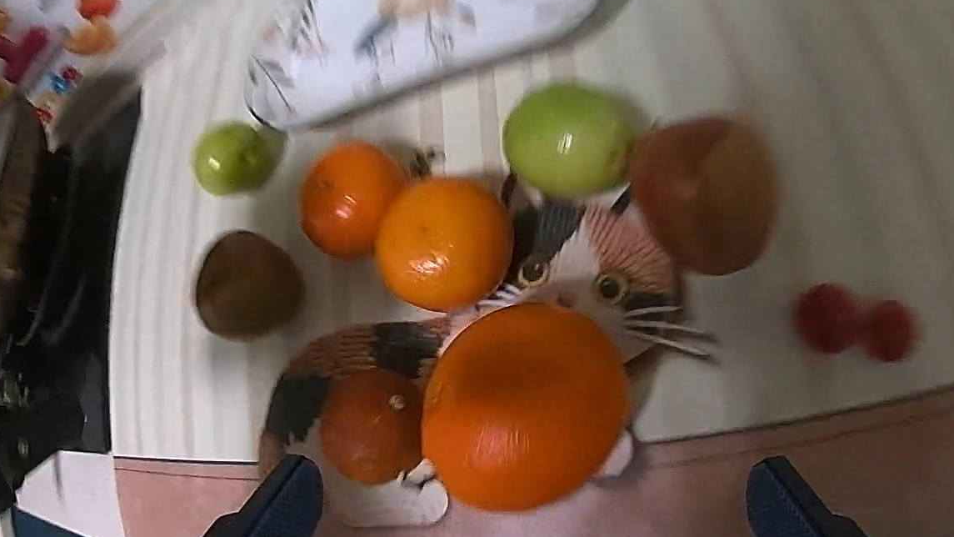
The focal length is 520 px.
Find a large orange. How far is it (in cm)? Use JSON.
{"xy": [529, 392], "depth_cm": 17.2}
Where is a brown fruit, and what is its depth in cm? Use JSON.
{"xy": [701, 177], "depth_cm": 16.8}
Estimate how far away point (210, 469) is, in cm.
29.7
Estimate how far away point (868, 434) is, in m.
0.19
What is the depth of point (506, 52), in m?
0.26
